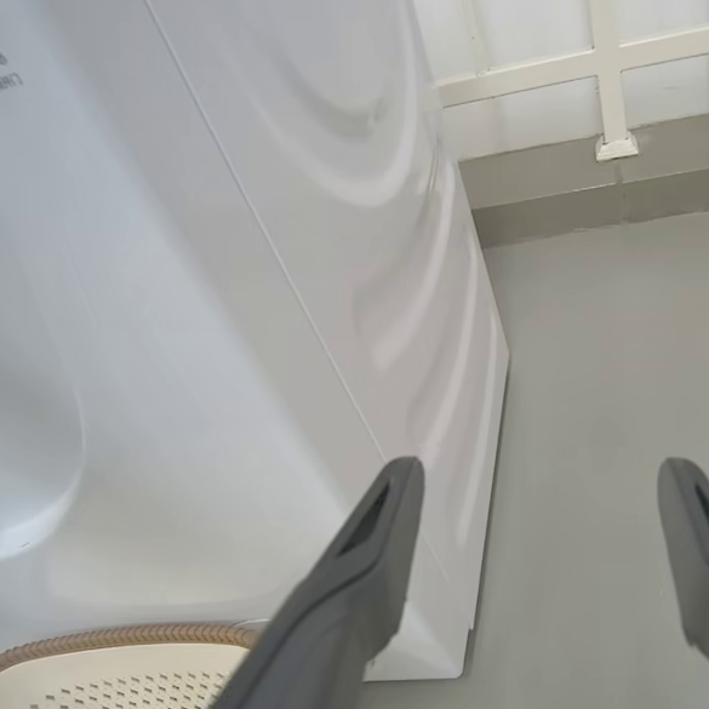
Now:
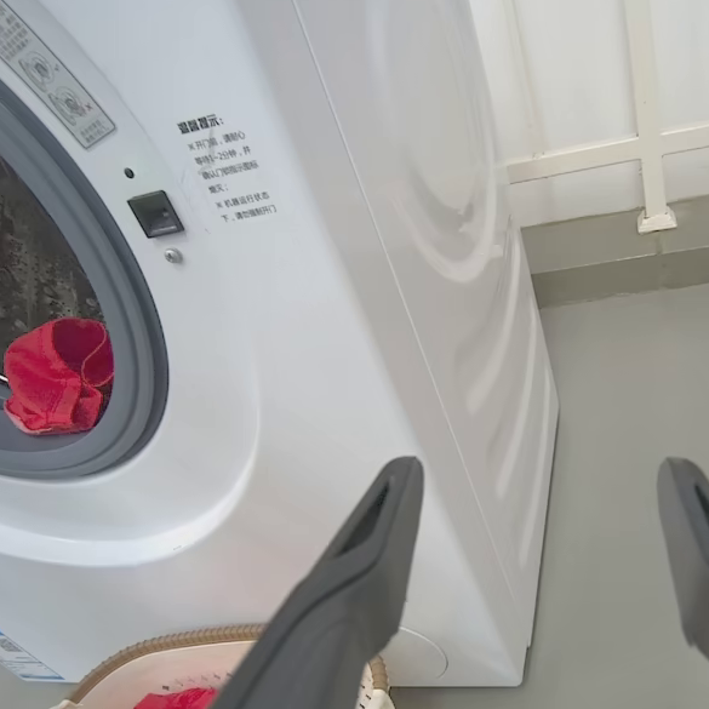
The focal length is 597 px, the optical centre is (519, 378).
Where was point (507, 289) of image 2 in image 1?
[435, 222]
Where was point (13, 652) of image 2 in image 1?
out of view
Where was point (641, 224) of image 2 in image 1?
[600, 151]
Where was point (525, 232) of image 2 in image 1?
[467, 161]
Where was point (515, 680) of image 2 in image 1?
[453, 671]
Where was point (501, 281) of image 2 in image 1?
[427, 213]
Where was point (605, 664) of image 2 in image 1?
[556, 646]
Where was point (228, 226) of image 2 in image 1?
out of view
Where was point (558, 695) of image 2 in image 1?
[503, 683]
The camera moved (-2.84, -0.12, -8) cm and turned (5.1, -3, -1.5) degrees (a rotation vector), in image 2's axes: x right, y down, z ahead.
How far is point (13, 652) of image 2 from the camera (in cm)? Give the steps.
In image 1: out of view, so can't triangulate
Depth by eye ~ 58.3 cm
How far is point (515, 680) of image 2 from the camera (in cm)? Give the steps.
In image 1: (453, 671)
Lens distortion: small
With the camera's turn undone = (453, 671) rotated by (-5.1, 3, 1.5) degrees = (473, 737)
Parallax in y = 737 - 680 = 57 px
Pixels from centre = 737 - 378 = 359 px
Depth = (focal length * move down - pixels from centre * move ahead) / parallax = (597 * (-0.12) - 359 * (-8)) / 57 = (-71.64 - (-2872)) / 57 = 2800.36 / 57 = 49.1 cm
